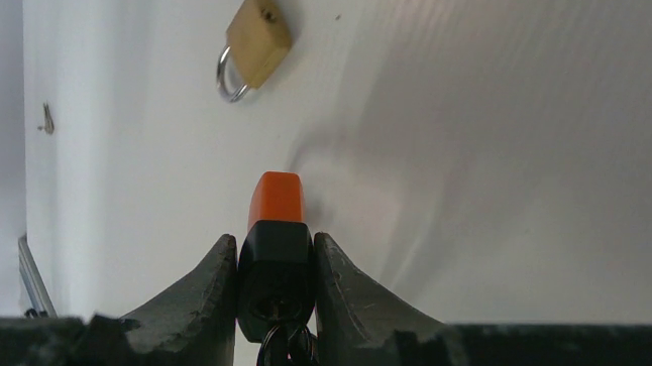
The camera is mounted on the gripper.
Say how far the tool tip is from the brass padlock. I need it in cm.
10.6
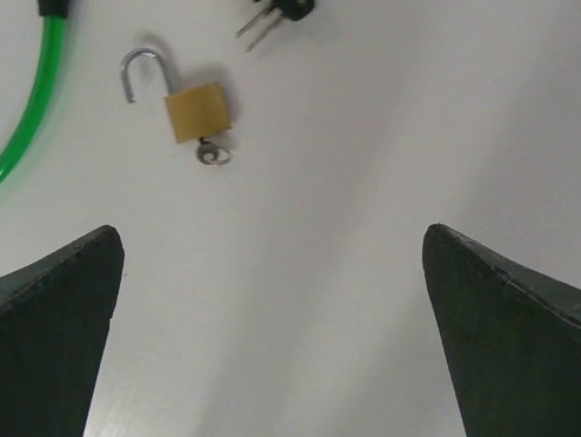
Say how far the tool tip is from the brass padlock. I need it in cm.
18.9
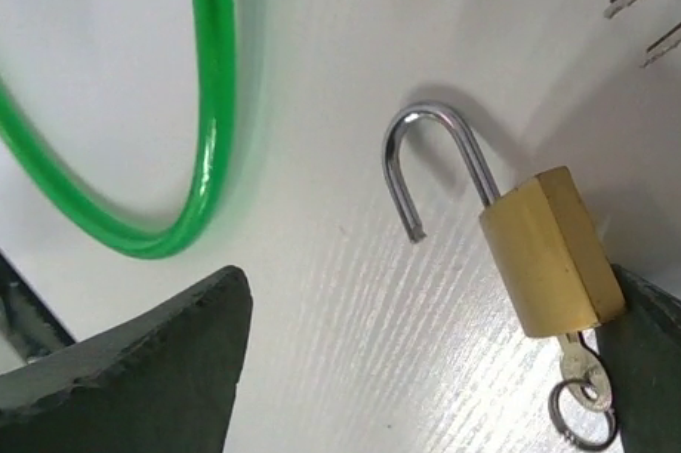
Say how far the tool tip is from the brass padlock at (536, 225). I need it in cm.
3.5
